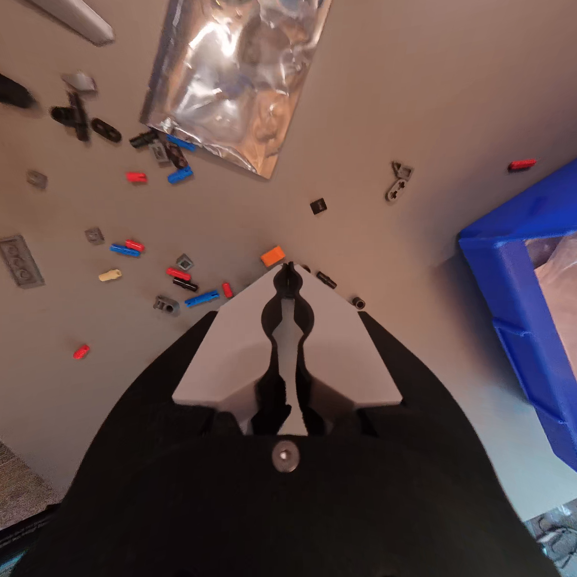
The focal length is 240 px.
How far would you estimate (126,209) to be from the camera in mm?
157

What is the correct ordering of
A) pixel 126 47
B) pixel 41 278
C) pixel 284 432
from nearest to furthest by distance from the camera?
pixel 126 47 < pixel 41 278 < pixel 284 432

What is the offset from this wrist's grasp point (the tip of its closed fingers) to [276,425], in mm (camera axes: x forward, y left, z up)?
(50, 10, -130)

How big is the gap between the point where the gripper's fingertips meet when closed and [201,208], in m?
0.070

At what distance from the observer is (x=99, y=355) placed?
18.0cm

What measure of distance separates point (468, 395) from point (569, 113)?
215 millimetres

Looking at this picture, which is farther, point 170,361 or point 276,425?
point 276,425

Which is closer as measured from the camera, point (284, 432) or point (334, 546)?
point (334, 546)

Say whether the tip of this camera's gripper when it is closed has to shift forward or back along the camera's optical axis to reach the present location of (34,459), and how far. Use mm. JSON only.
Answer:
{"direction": "forward", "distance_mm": 45}

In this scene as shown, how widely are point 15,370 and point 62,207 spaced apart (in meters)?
0.128

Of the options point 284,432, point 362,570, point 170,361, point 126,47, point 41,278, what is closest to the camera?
point 362,570

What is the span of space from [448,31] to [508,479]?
1.211 ft

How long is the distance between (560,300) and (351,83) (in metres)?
0.193

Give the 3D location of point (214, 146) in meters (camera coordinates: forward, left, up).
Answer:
(0.146, 0.045, 0.085)

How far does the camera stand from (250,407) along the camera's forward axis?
0.231ft

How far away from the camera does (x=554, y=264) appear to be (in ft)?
0.453

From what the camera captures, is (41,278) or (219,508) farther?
(41,278)

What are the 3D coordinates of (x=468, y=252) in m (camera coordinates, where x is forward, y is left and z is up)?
(0.146, -0.108, 0.021)

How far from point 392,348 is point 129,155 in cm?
18.2

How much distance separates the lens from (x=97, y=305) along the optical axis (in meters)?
0.171

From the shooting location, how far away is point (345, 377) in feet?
0.229

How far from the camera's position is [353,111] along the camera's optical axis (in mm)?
151

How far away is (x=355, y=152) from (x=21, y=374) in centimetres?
28.7

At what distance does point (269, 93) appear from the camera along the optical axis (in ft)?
0.469

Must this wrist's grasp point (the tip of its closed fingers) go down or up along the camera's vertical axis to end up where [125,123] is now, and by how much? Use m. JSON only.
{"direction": "up", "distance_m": 0.084}

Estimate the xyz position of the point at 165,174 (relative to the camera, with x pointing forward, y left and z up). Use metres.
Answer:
(0.154, 0.078, 0.073)

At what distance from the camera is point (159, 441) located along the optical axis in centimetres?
5.5
